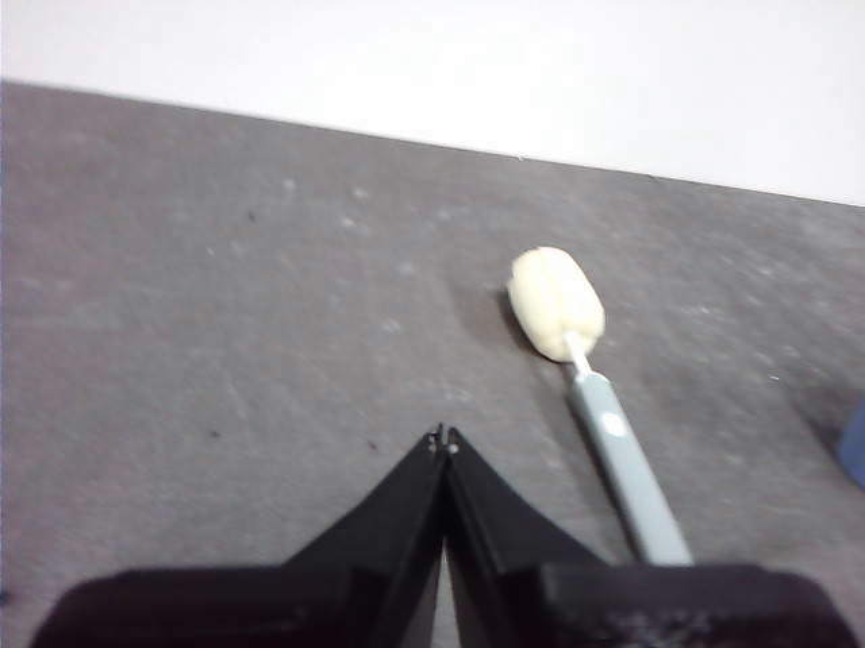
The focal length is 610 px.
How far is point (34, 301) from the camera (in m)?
0.335
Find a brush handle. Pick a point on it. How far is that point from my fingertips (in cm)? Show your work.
Where the fingertips would meet: pixel (442, 448), depth ≈ 13.3 cm
Brush handle: pixel (653, 525), depth ≈ 27.4 cm
Forward = object depth - fingertip depth = 27.4 - 13.3 = 14.1 cm
Right of the fingertips ≈ 9.4 cm
Down from the fingertips ≈ 6.3 cm
Distance = √(forward² + right² + down²) = √(14.1² + 9.4² + 6.3²) = 18.1 cm
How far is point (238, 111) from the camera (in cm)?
68.7
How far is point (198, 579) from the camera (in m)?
0.056
